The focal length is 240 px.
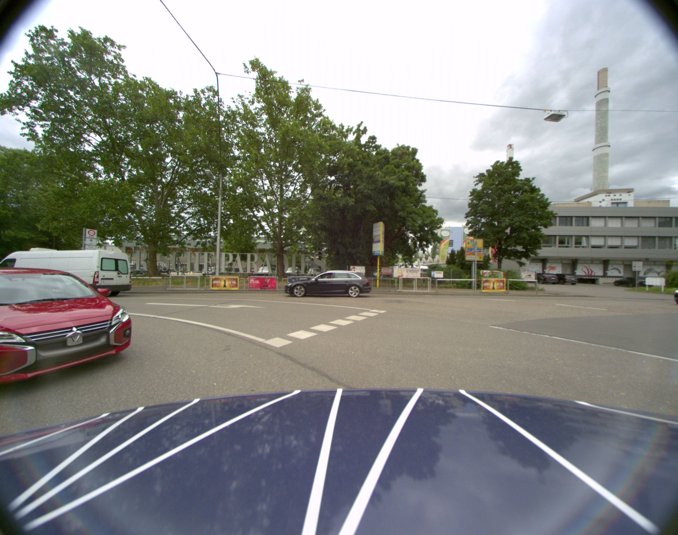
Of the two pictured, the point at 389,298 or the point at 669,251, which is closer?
the point at 389,298

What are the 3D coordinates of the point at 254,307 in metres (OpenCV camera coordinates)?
(-3.41, 1.49, 9.45)

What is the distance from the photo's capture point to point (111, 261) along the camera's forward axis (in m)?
12.4

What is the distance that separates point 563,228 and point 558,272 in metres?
7.90

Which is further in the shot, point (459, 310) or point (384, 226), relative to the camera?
point (384, 226)

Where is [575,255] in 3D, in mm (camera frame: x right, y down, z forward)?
(37964, -2299, 38462)

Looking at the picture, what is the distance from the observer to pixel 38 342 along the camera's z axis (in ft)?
9.64

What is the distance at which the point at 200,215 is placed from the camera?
86.9 feet

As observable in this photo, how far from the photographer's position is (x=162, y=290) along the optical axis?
16626mm

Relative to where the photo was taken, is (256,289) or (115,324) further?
(256,289)

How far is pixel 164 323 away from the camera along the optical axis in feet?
22.0

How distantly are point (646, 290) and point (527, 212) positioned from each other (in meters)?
18.4

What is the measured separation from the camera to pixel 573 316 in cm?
866

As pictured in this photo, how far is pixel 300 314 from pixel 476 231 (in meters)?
20.0

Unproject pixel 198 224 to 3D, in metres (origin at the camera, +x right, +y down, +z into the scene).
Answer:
(-14.90, -4.79, 25.01)

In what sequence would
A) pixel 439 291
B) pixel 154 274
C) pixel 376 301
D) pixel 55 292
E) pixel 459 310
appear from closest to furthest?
pixel 55 292 < pixel 459 310 < pixel 376 301 < pixel 439 291 < pixel 154 274

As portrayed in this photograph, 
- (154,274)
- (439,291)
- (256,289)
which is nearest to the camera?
(256,289)

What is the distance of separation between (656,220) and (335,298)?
188 ft

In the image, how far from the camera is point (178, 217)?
20957 millimetres

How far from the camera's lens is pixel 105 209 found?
17.7 metres

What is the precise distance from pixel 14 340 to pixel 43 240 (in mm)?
31630

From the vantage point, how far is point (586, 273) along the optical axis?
41.1m

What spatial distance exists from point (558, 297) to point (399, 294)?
36.5 feet
